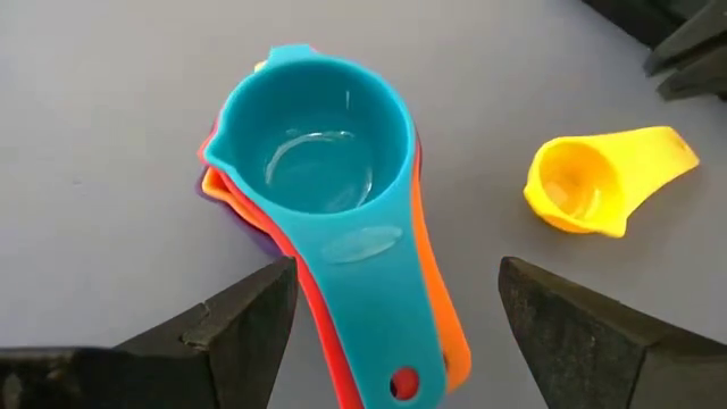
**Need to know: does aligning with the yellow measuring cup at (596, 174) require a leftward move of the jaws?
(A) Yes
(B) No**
(B) No

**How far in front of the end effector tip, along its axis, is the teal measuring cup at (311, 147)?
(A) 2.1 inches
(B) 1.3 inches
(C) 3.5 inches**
(A) 2.1 inches

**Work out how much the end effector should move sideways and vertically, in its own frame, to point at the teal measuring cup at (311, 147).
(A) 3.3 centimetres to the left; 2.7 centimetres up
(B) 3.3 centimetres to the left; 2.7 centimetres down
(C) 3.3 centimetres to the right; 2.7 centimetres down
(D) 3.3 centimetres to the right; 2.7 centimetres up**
(A) 3.3 centimetres to the left; 2.7 centimetres up

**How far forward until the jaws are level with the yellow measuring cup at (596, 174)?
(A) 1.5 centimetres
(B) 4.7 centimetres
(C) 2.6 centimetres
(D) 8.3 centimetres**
(D) 8.3 centimetres

